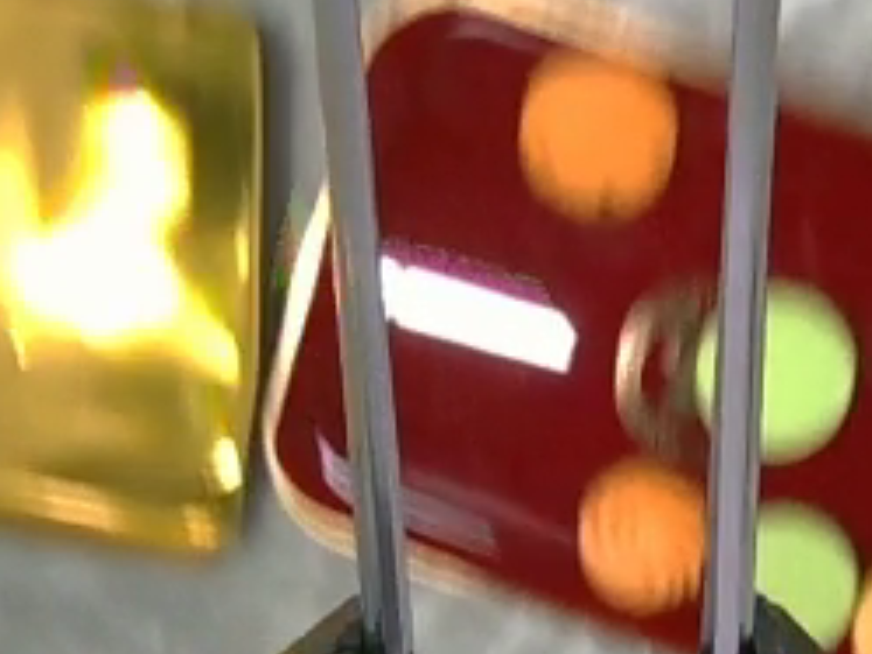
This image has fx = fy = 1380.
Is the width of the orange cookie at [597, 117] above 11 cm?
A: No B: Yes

A: No

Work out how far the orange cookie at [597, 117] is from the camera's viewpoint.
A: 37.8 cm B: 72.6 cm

A: 37.8 cm

